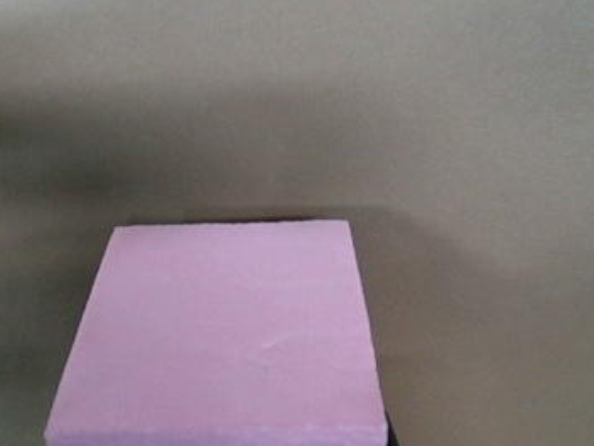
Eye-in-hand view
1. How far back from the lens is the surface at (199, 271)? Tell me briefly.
The estimated depth of the surface at (199, 271) from the camera is 14.6 centimeters.
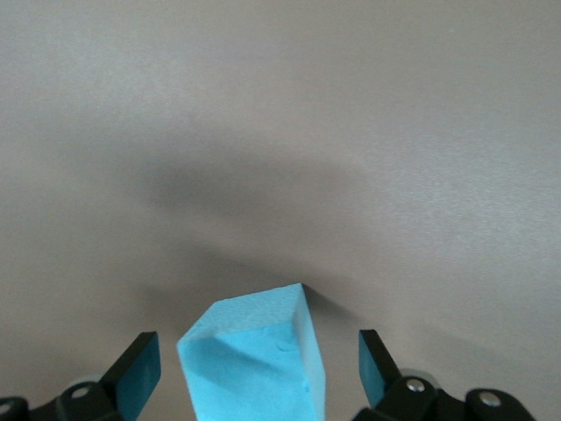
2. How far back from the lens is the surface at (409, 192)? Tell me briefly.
The estimated depth of the surface at (409, 192) from the camera is 19.1 centimeters.
